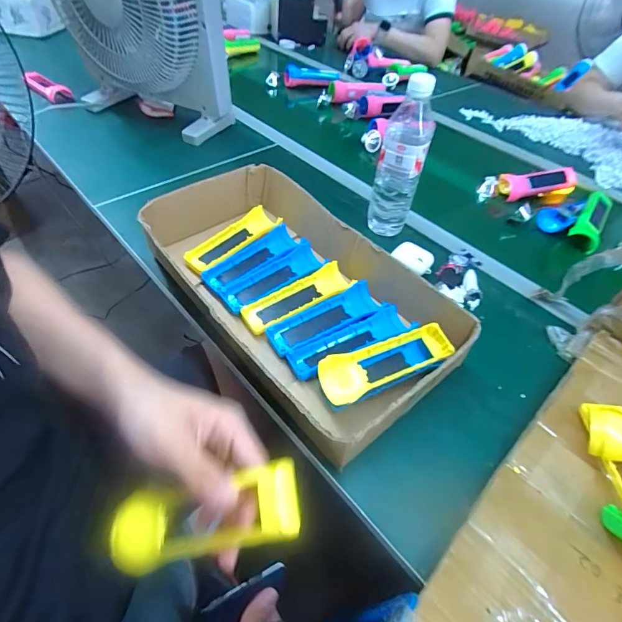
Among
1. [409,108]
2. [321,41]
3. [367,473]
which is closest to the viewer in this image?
[367,473]

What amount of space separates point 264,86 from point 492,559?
4.192ft

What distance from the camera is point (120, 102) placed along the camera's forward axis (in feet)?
2.966

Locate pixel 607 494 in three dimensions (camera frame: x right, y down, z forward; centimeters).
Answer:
(28.0, 17.4, 34.6)

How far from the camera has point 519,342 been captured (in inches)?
19.24

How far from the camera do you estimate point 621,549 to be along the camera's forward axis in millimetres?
319

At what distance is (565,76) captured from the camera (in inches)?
64.41

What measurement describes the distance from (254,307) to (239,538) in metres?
0.284

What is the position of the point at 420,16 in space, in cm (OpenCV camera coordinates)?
(47.1, -127.1, 159.9)

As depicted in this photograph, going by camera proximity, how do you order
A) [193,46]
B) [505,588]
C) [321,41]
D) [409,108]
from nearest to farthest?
[505,588] < [409,108] < [193,46] < [321,41]

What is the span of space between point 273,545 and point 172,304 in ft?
4.599

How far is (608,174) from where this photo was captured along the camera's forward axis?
87.4 cm

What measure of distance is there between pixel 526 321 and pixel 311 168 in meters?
0.509

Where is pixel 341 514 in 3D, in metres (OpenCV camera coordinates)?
(0.041, 0.275, 0.493)

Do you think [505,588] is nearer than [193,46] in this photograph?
Yes

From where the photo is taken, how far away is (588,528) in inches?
12.94

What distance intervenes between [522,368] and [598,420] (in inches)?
4.13

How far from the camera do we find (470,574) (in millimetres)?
284

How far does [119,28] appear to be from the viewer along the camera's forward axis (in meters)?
0.696

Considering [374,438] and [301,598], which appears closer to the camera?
[374,438]

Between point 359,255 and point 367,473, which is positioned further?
point 359,255

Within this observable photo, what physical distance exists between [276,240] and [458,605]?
1.541 ft

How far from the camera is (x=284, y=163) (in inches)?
31.62
